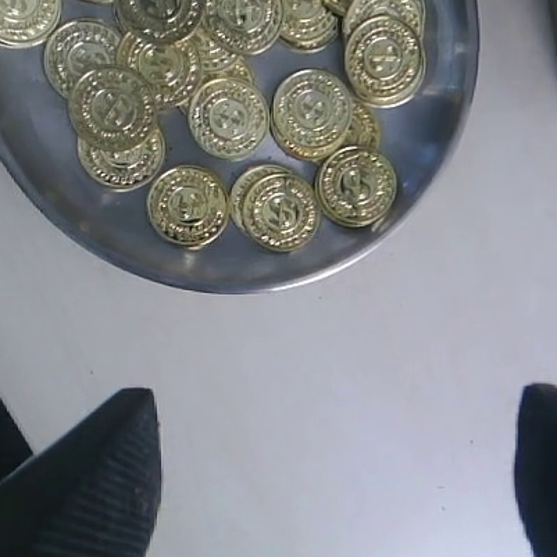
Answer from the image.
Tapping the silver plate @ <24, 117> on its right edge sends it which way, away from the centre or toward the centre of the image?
Away from the centre.
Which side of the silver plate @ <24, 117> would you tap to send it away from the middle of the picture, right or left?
Right.
